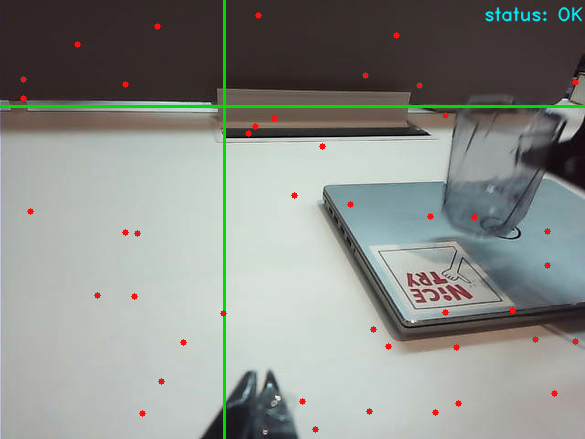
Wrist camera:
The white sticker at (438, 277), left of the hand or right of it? Right.
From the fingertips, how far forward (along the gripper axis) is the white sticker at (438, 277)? Still 22.6 cm.
